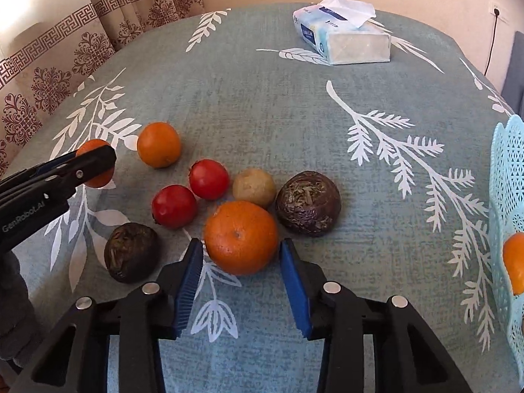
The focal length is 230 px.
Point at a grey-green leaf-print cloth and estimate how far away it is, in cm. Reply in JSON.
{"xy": [241, 99], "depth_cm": 21.8}
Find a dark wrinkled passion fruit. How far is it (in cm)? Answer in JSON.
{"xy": [308, 201], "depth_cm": 11.9}
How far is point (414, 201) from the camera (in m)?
0.123
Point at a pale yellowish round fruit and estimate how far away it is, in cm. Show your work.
Position in the image: (253, 187)
Endpoints: (233, 180), (276, 192)
Span in the image = √((276 − 233)² + (192 − 180)²) = 45 px
Physical span ≈ 2.7 cm
Distance from the camera = focal length × physical span / span in the image = 230 × 2.7 / 45 = 13.8 cm
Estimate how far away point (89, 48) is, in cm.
40.9
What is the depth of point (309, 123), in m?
0.181
